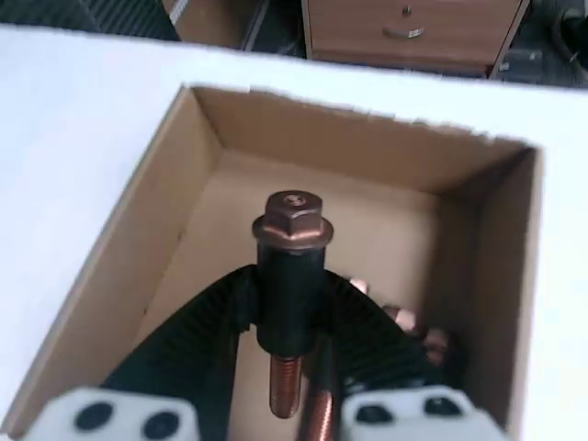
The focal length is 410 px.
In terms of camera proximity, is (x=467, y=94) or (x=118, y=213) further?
(x=467, y=94)

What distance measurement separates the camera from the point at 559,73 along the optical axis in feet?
3.878

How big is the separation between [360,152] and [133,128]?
154 mm

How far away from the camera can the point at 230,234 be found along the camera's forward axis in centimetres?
21.9

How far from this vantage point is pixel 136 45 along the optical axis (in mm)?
311

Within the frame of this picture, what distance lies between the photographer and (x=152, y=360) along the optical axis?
9.0 cm

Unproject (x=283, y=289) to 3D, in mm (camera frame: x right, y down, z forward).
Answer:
(-6, 21, 124)

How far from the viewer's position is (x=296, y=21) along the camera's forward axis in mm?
1391

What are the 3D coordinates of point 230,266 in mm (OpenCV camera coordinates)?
(-37, 23, 211)

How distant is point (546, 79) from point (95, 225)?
1.303 m

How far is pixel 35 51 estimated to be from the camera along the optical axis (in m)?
0.316

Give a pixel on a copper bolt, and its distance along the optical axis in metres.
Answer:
(294,226), 0.117 metres

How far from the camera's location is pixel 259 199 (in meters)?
0.227

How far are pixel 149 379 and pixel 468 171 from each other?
167 mm

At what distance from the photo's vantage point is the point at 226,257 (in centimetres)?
21.3

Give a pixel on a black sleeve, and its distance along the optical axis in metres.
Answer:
[289, 286], 0.124 metres

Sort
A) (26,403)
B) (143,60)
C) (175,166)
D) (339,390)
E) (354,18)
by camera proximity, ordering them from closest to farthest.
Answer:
(339,390) → (26,403) → (175,166) → (143,60) → (354,18)

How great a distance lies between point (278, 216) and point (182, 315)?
0.122ft
